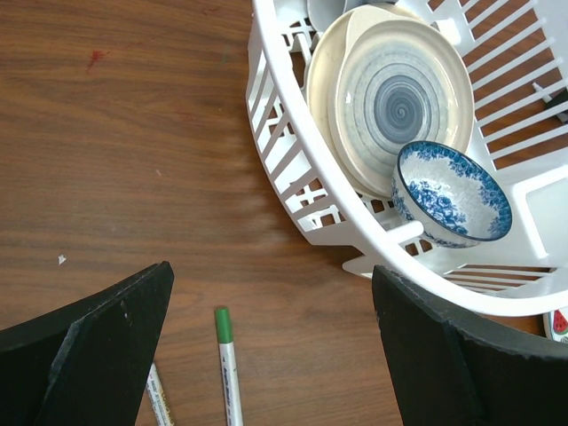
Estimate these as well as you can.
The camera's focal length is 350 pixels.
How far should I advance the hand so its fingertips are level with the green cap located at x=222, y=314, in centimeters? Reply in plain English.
The remaining forward travel before the fingers are even with the green cap located at x=222, y=314 is 6.2 centimeters.
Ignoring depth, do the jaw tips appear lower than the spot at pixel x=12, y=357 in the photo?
No.
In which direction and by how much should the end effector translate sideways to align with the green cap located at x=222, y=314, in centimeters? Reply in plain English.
Measured left/right from the fingertips, the green cap located at x=222, y=314 sits 5.2 centimeters left.
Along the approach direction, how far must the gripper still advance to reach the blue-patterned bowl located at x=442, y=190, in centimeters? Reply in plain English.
Projected onto the approach axis, the distance from the fingertips to the blue-patterned bowl located at x=442, y=190 comes to 18.4 centimeters.
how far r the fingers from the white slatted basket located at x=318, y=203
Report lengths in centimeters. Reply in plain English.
From the end effector fingertips to the white slatted basket located at x=318, y=203 it is 11.5 centimeters.
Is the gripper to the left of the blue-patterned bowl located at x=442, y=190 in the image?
Yes
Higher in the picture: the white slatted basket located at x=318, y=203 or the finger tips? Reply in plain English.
In the picture, the white slatted basket located at x=318, y=203 appears higher than the finger tips.
